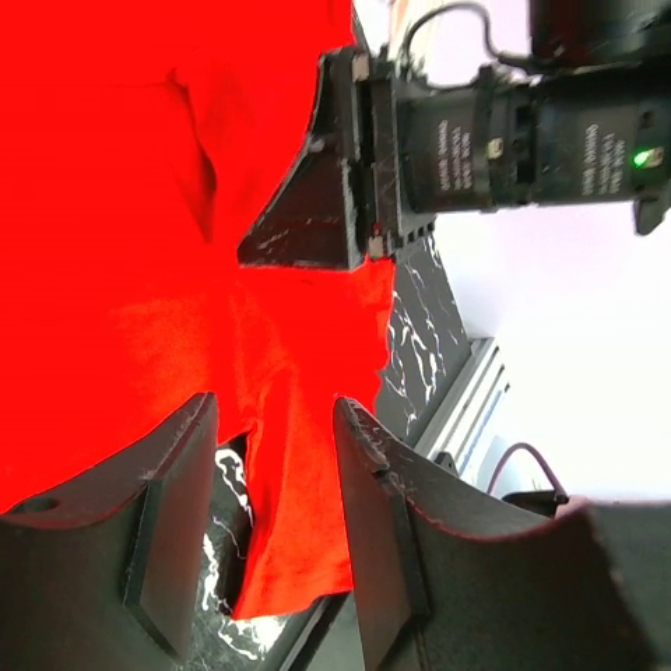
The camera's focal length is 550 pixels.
- does the gripper need to shift right to line up with the red cloth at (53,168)
Write 1 for yes and 0 for no.
= 0
- The red cloth is how far from the camera (m)? Digits only.
= 0.290
